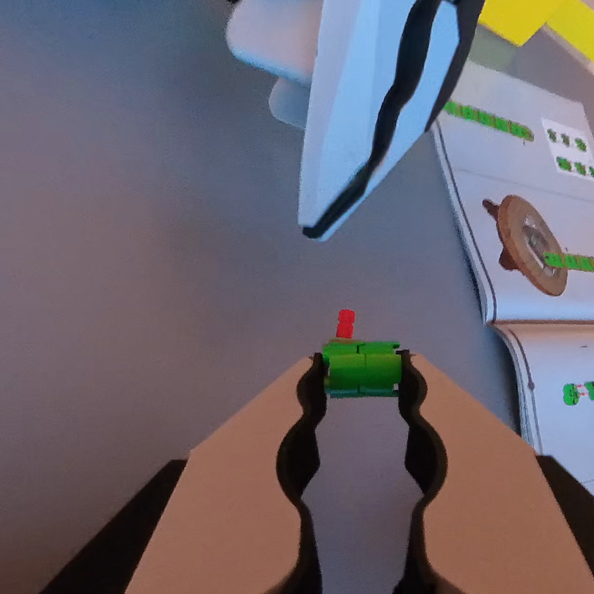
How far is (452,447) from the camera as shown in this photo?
0.089m

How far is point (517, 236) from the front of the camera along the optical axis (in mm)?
297

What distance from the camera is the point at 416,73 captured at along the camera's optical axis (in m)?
0.180

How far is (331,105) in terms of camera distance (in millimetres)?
151

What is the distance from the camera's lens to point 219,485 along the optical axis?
8.6 cm

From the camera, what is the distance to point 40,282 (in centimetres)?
18.2

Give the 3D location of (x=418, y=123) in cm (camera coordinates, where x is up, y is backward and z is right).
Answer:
(5.9, -18.7, 4.6)

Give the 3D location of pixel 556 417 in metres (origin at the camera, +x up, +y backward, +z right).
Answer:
(-0.063, -0.231, 0.137)

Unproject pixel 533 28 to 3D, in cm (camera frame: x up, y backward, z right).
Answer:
(19.0, -38.5, 17.9)

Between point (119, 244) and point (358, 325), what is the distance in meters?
0.100

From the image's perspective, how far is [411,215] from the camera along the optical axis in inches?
10.61

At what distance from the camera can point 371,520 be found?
180 millimetres

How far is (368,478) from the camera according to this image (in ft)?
0.618
